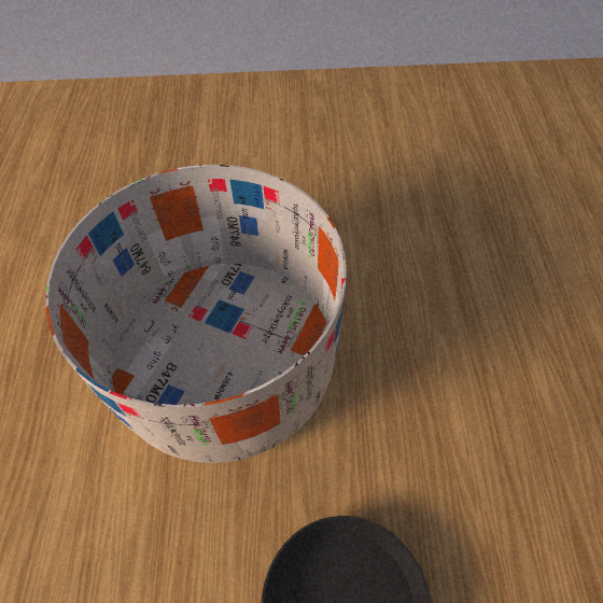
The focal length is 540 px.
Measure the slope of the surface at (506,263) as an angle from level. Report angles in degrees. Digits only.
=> 0
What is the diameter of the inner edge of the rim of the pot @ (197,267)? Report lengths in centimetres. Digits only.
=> 15
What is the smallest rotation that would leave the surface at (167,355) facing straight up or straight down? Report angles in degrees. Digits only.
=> 0
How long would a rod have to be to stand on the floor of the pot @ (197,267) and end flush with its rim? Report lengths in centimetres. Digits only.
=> 9
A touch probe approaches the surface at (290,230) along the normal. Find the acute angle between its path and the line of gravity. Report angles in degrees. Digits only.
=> 89
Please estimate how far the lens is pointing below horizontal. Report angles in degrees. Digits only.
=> 57
